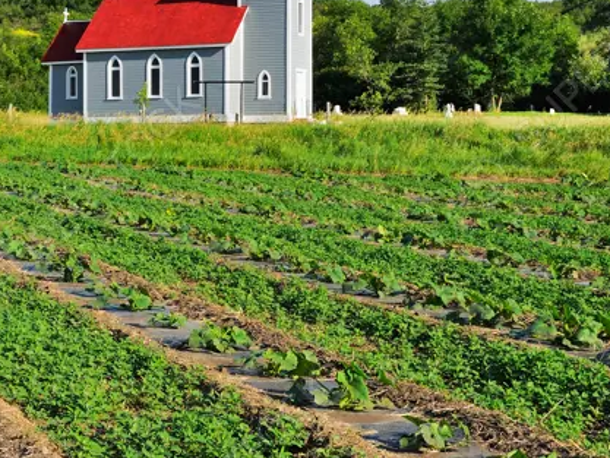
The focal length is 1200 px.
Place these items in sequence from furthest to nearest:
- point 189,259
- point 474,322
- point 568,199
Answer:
point 568,199
point 189,259
point 474,322

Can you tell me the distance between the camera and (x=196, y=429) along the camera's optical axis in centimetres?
736

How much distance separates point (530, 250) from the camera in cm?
1564

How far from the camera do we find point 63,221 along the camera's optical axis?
1862cm

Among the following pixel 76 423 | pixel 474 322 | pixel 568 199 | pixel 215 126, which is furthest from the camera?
pixel 215 126

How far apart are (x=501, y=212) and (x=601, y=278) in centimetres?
764

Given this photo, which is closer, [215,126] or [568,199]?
[568,199]

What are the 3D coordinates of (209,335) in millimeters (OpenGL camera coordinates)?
(-786, -881, -9851)

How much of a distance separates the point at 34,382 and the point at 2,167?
23.4 metres

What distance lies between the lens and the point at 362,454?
7.09 meters

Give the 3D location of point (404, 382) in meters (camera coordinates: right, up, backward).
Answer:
(0.73, -1.14, -8.98)

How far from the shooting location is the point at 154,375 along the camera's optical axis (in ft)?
28.6

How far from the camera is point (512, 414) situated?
8.14m

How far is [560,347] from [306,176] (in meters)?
19.4

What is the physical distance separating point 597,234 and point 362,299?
6.52m

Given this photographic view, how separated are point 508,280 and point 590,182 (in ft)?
54.1

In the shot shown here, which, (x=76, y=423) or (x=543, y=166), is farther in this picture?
(x=543, y=166)

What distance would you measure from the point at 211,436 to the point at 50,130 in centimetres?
3524

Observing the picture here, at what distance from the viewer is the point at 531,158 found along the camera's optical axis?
109ft

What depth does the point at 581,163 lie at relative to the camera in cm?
3216

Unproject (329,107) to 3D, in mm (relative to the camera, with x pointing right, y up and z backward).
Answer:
(1338, 6746, -67287)

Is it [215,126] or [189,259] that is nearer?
[189,259]

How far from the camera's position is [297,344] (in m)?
10.2
